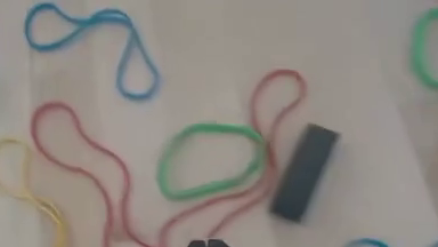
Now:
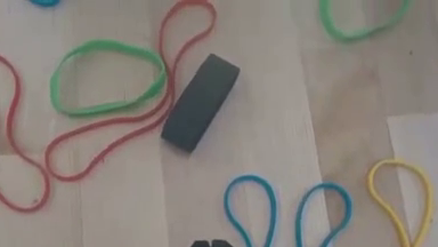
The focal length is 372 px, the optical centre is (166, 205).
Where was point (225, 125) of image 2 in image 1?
[331, 190]
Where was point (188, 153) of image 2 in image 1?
[297, 223]
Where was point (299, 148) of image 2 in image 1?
[414, 205]
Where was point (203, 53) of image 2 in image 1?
[299, 122]
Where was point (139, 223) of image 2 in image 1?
out of view
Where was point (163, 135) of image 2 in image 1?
[271, 209]
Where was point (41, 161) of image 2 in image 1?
[156, 245]
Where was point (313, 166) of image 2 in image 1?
[433, 223]
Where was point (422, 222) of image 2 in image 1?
out of view
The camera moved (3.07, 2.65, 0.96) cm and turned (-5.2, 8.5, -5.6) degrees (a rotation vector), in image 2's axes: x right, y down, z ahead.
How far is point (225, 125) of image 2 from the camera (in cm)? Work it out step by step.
In image 1: (331, 190)
Lens distortion: small
Corrected for the turn = (331, 190) rotated by (5.2, -8.5, 5.6) degrees = (272, 171)
Disparity in x = 272 - 225 = 47 px
Pixels from centre = 272 - 166 = 106 px
Depth = (focal length * move right - pixels from centre * move ahead) / disparity = (372 * 3.07 - 106 * 0.96) / 47 = (1142.04 - 101.76) / 47 = 1040.28 / 47 = 22.1 cm
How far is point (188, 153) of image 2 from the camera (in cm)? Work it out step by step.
In image 1: (297, 223)
Lens distortion: small
Corrected for the turn = (297, 223) rotated by (5.2, -8.5, 5.6) degrees = (237, 199)
Disparity in x = 237 - 188 = 49 px
Pixels from centre = 237 - 166 = 71 px
Depth = (focal length * move right - pixels from centre * move ahead) / disparity = (372 * 3.07 - 71 * 0.96) / 49 = (1142.04 - 68.16) / 49 = 1073.88 / 49 = 21.9 cm
